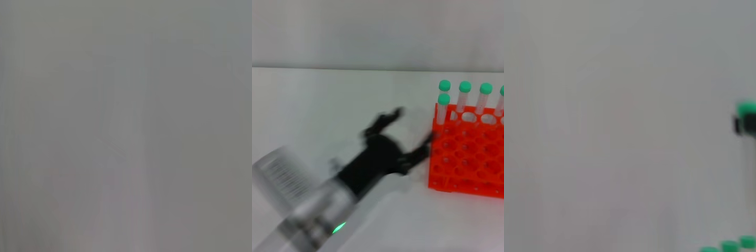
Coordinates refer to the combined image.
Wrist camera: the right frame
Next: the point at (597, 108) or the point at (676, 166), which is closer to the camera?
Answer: point at (597, 108)
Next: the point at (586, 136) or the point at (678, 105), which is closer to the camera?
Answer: point at (586, 136)
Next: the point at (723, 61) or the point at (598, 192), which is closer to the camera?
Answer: point at (598, 192)
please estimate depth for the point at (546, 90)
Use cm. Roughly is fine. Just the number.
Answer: 42
